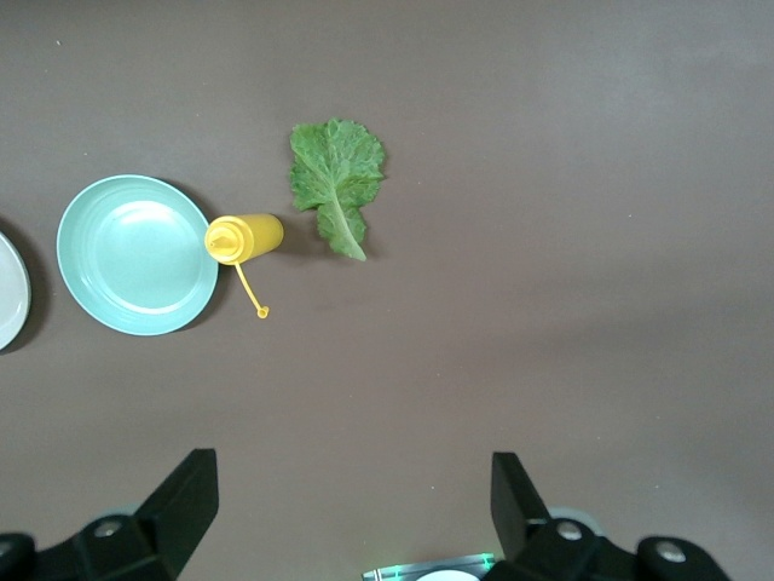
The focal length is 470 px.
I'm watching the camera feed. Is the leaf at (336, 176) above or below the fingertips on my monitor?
The leaf at (336, 176) appears above the fingertips in the picture.
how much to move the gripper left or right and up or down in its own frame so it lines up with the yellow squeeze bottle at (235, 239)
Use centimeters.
Move the gripper 13.2 centimeters to the left and 7.7 centimeters up.
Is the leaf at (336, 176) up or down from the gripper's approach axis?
In the gripper frame, pointing straight at the leaf at (336, 176) requires the gripper to move up.
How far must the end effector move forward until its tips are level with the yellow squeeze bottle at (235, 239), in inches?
Around 11.4 inches forward.
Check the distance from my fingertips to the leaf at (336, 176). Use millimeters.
442 millimeters, roughly.
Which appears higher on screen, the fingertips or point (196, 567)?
The fingertips are higher in the 2D image.
